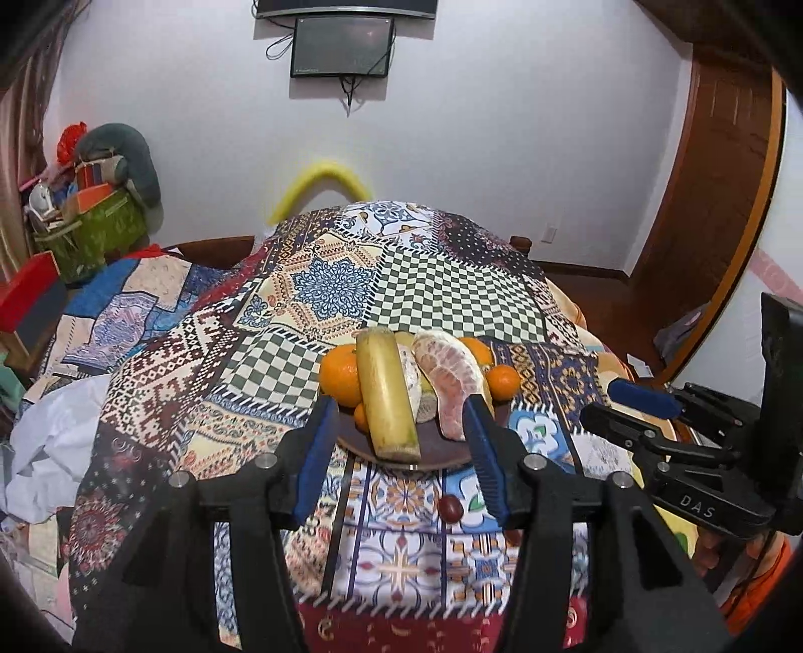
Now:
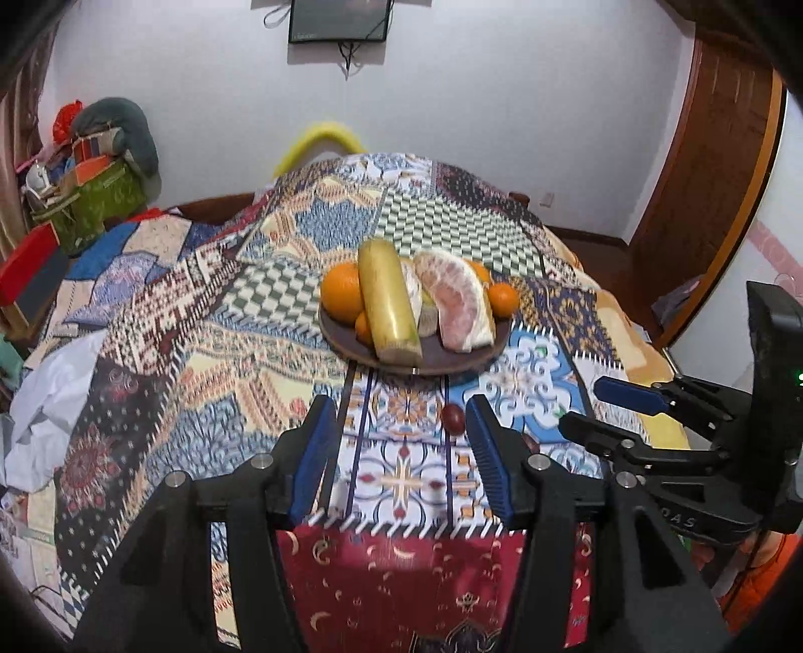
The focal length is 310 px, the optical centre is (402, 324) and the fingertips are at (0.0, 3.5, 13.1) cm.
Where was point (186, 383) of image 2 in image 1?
[189, 465]
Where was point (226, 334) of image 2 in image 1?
[226, 417]
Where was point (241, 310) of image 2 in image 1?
[239, 390]
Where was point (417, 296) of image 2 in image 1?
[416, 386]
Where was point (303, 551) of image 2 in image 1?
[309, 627]
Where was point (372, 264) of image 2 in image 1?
[370, 359]
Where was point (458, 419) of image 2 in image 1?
[454, 510]
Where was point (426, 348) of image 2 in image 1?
[425, 436]
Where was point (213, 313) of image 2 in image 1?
[211, 390]
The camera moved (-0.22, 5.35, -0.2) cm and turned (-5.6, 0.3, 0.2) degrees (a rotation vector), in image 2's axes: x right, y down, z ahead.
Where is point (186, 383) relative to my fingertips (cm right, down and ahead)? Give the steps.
Same point in image 1: (189, 465)
Lens distortion: too large to triangulate
Estimated depth ≈ 21.0 cm
Right of the camera ≈ -18.1 cm
Down from the camera ≈ 4.9 cm
From the fingertips = (right, down, depth) - fingertips = (-18.1, 4.9, 21.0) - (0.0, 3.5, 13.1) = (-18.1, 1.4, 7.9) cm
Between the fingers? no
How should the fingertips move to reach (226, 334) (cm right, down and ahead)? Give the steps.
Same point in image 1: (226, 417)
Lens distortion: too large to triangulate
Estimated depth ≈ 25.7 cm
Right of the camera ≈ -16.5 cm
Down from the camera ≈ 1.0 cm
From the fingertips = (right, down, depth) - fingertips = (-16.5, 1.0, 25.7) - (0.0, 3.5, 13.1) = (-16.5, -2.5, 12.6) cm
Between the fingers? no
